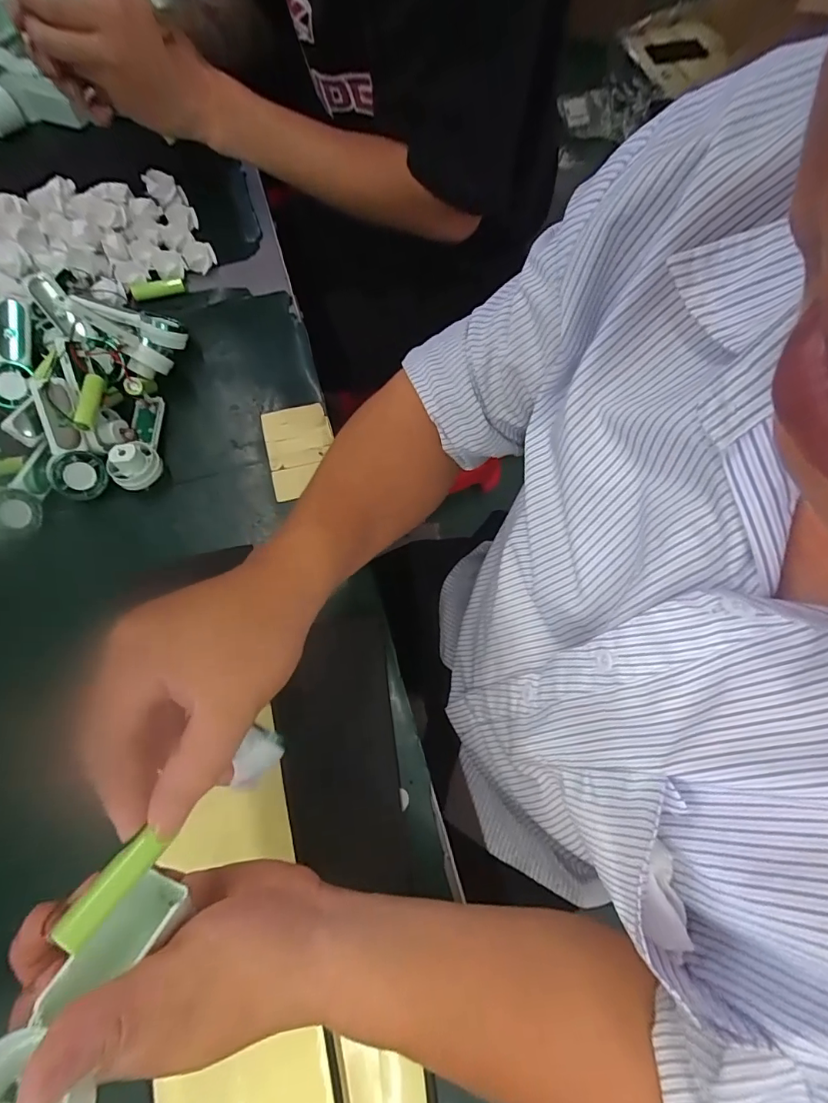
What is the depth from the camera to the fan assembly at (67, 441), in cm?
38.4
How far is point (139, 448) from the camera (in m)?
0.395
